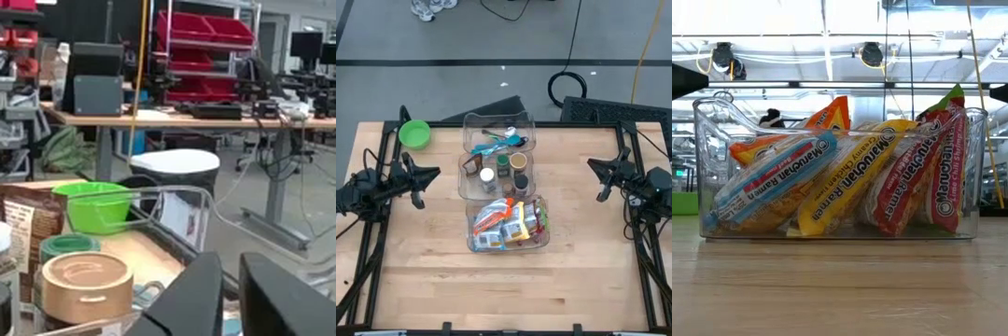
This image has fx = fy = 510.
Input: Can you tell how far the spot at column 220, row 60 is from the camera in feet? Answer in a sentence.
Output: The camera is 17 ft from the spot at column 220, row 60.
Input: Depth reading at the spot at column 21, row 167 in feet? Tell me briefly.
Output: Close to 8 ft.
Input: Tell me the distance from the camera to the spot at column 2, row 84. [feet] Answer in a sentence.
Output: The camera is 7 ft from the spot at column 2, row 84.
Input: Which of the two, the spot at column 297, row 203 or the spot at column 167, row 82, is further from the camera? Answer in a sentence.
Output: The more distant is the spot at column 297, row 203.
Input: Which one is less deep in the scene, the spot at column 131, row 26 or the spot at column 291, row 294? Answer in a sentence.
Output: That's the spot at column 291, row 294.
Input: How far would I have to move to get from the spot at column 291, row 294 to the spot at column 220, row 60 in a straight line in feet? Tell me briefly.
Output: About 17 ft, straight-line.
